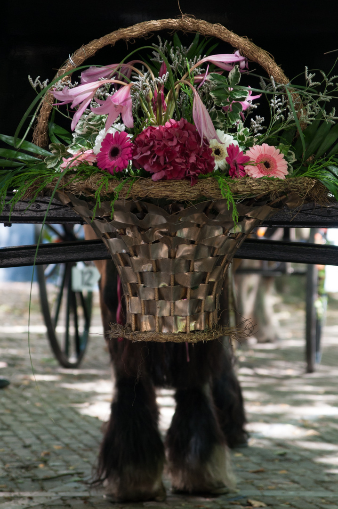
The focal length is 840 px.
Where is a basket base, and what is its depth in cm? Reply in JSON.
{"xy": [182, 336], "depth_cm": 164.5}
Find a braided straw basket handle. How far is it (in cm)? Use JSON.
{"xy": [145, 31], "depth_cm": 172.4}
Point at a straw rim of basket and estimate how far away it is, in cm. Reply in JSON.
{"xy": [195, 191], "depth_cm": 154.7}
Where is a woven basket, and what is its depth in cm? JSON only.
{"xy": [173, 229], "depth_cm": 160.5}
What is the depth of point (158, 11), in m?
1.816
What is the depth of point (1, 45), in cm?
181.8
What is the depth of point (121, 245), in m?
1.668
